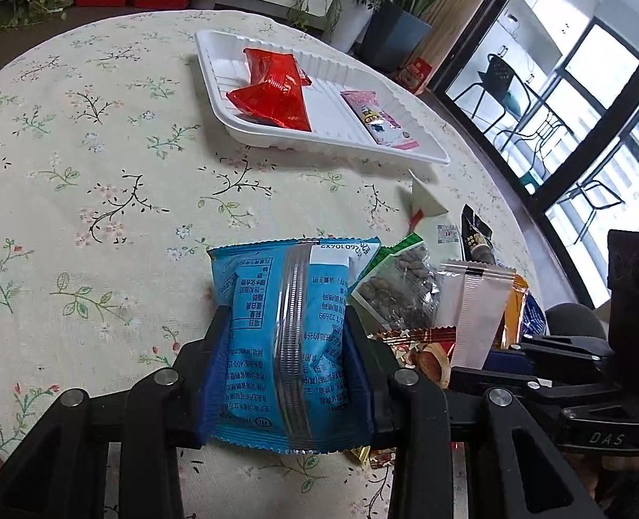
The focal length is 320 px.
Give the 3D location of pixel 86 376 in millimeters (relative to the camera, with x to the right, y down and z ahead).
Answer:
(-102, 56, 111)

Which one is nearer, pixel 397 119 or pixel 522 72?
pixel 397 119

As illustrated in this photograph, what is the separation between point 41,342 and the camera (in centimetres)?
10.6

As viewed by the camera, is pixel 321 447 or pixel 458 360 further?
pixel 458 360

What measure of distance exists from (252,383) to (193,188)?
14.9cm

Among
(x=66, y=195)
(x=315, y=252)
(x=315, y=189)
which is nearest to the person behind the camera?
(x=315, y=252)

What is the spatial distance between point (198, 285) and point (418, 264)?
0.130 m

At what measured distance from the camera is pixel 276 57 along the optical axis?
25.0cm

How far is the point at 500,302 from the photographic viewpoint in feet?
0.522

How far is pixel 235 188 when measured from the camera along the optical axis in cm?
21.5

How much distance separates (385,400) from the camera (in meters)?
0.073

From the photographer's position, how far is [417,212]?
291 millimetres

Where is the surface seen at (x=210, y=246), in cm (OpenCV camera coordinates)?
(-6.4, -0.7, 18.2)

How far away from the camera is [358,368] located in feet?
0.278

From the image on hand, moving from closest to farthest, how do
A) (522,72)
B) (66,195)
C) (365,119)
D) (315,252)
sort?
(315,252) < (66,195) < (365,119) < (522,72)

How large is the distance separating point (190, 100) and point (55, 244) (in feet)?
0.595

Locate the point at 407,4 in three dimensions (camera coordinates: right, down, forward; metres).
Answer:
(0.679, -1.755, 1.692)

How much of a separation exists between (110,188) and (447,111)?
279.0 cm

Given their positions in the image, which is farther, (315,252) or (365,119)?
(365,119)

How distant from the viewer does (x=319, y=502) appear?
0.126 m

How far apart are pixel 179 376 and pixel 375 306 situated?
0.137m

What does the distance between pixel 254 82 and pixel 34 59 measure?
0.813 feet

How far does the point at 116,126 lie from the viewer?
194 millimetres
